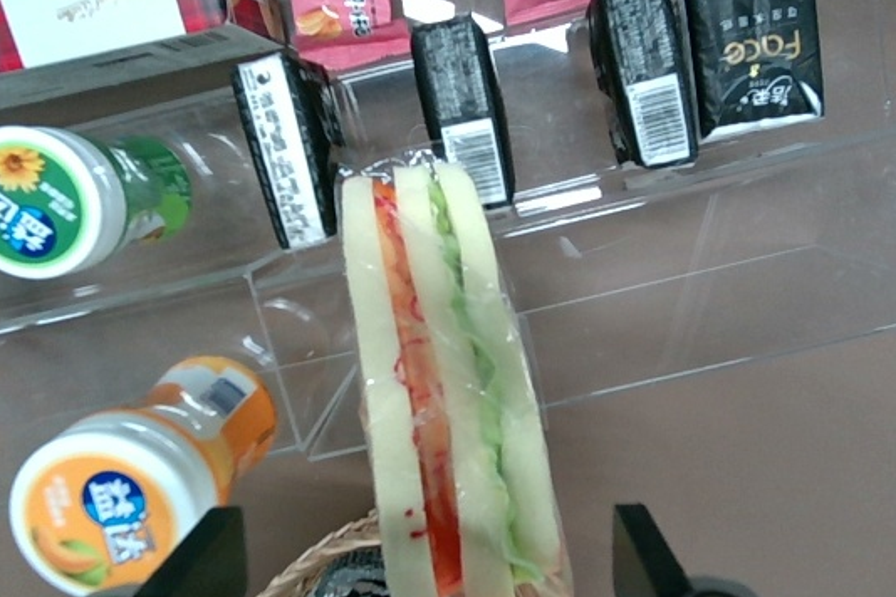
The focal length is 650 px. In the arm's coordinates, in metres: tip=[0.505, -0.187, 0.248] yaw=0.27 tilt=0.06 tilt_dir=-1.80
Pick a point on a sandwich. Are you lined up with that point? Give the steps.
Sandwich: pixel (445, 391)
Where the gripper would land: (442, 474)
Error right in the image ≈ 0.001 m
Error up in the image ≈ 0.017 m
Image right, in the arm's axes = (cos(yaw), sin(yaw)) = (cos(0.27), sin(0.27)) = (0.964, 0.267)
Image up, in the arm's axes = (-sin(yaw), cos(yaw)) = (-0.267, 0.964)
Move = error right × image right + error up × image up = 0.001 × (0.964, 0.267) + 0.017 × (-0.267, 0.964) = (-0.004, 0.017) m
Target = tip + move = (0.505, -0.187) + (-0.004, 0.017) = (0.501, -0.170) m
Distance to move = √((-0.004)² + 0.017²) = 0.017 m
Lined up (within 0.02 m)? 0.017 < 0.02, so yes
